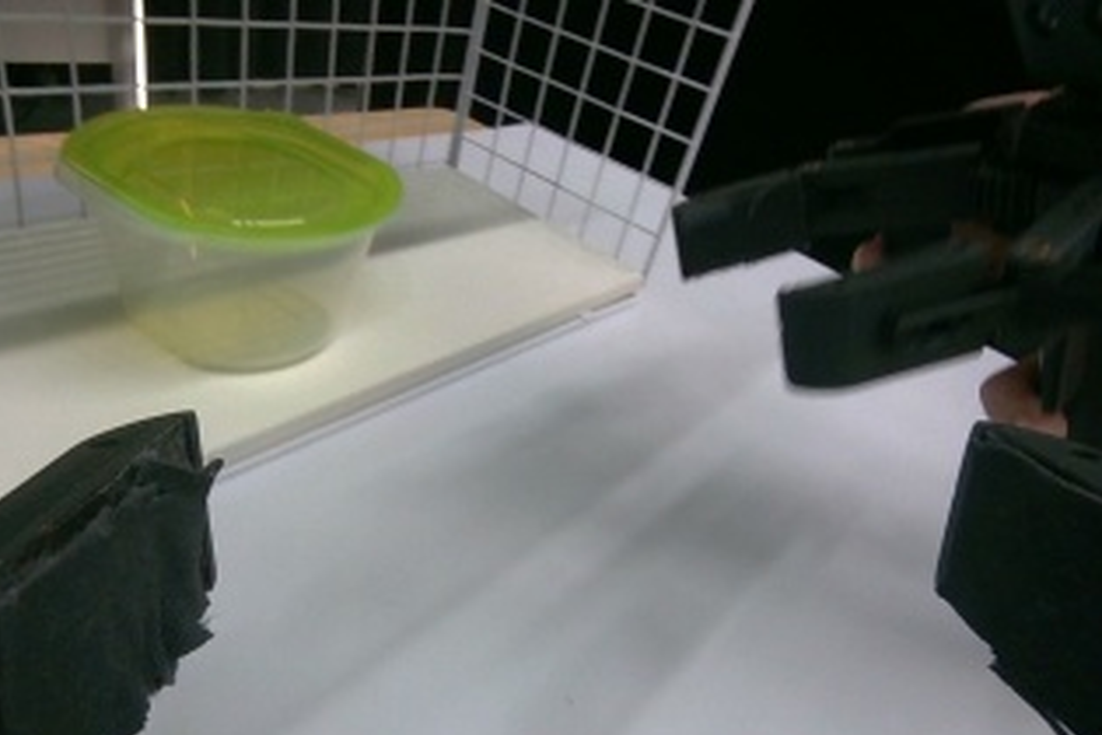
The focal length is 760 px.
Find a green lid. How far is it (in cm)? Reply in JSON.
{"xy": [229, 173], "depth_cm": 27.1}
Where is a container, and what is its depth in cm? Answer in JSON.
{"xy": [260, 236], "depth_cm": 22.3}
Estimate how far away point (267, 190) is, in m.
0.270
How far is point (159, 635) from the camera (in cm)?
7.6
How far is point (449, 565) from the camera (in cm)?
24.3
